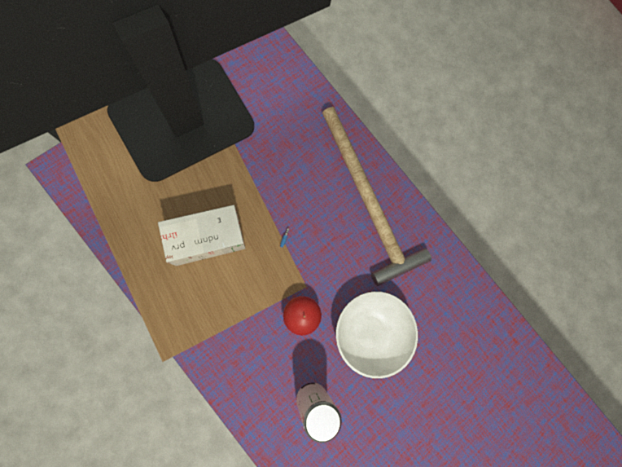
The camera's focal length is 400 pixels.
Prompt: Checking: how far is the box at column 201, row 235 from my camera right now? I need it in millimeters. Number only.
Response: 621

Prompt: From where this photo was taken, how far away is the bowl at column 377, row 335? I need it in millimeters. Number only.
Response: 697

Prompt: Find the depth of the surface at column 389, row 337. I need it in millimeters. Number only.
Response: 698

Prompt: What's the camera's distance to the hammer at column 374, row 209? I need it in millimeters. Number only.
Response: 712

